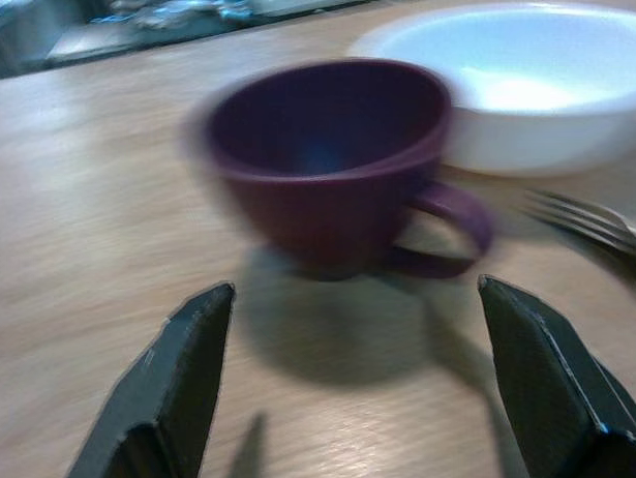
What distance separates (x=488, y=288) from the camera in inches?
4.11

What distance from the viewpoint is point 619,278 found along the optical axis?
15.0 centimetres

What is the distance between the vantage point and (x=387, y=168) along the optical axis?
0.377 ft

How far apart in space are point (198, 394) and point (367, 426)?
6.3 centimetres

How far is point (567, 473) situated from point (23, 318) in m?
0.195

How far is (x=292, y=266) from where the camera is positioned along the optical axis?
0.578 feet

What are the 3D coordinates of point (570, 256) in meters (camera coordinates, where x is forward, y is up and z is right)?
(0.160, -0.007, 0.097)

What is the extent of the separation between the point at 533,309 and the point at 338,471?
69 mm

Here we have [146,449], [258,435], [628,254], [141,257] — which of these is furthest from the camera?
[141,257]

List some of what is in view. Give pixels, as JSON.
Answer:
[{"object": "cup", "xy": [329, 157]}]

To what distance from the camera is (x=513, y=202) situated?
18.7 cm

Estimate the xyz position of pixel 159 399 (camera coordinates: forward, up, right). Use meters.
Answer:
(0.067, -0.026, -0.025)

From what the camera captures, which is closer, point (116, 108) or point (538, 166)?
point (538, 166)

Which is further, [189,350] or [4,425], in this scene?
[4,425]

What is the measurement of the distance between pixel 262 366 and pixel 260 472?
0.111ft

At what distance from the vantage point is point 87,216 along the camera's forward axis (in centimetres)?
22.9

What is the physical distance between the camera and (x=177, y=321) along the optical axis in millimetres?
85

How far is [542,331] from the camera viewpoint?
7.8 cm
